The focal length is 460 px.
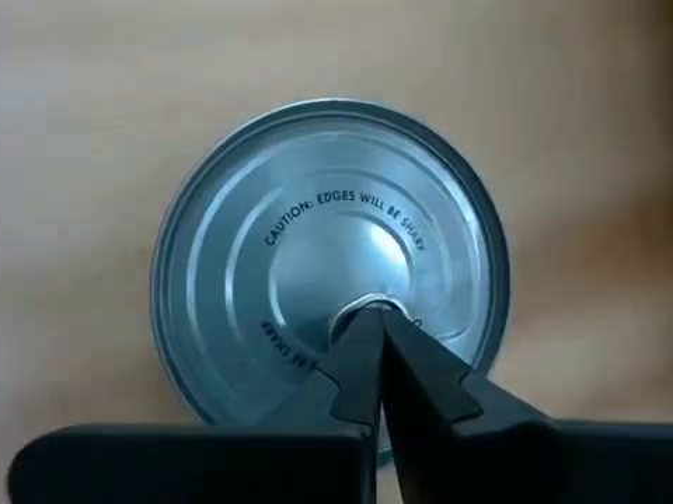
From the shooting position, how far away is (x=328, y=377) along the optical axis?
71mm

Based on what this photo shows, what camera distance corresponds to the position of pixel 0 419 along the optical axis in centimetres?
10.5

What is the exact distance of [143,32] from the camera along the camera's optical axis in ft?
0.36

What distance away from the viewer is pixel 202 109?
0.11m

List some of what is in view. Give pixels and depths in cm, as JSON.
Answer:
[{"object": "silver-lidded can", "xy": [309, 252], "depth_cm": 11.3}]

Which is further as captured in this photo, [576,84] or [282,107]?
[576,84]

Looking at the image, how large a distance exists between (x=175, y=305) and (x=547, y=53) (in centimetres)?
12.7

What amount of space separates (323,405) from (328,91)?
0.08 m

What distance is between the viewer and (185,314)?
0.354 ft

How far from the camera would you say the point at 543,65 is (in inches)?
5.28

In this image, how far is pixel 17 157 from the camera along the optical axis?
10.4 cm

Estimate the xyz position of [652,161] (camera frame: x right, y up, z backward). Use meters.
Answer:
(0.102, 0.029, -0.145)

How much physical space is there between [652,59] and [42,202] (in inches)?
7.11

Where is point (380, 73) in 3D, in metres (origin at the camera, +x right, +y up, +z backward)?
(0.012, 0.048, -0.122)

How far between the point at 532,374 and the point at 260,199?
0.314 ft

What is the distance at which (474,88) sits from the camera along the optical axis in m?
0.13
